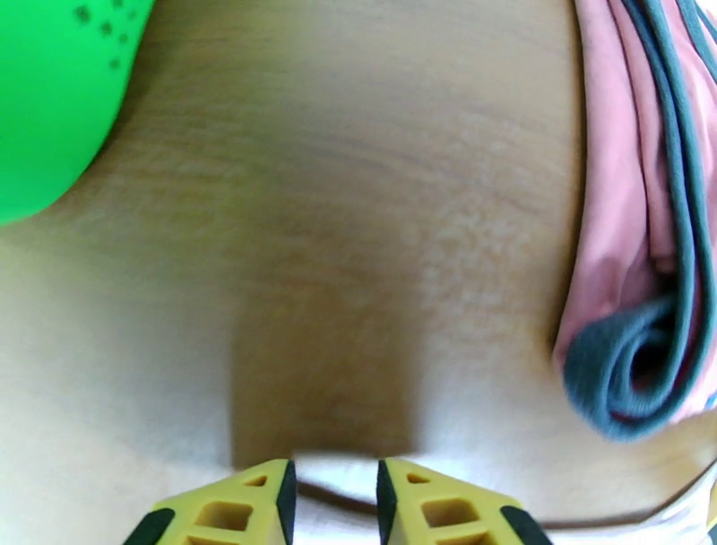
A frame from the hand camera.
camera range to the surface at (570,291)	9.5 cm
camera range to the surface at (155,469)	9.4 cm
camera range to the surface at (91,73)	5.8 cm
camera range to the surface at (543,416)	10.0 cm
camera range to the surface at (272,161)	8.8 cm
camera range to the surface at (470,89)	8.9 cm
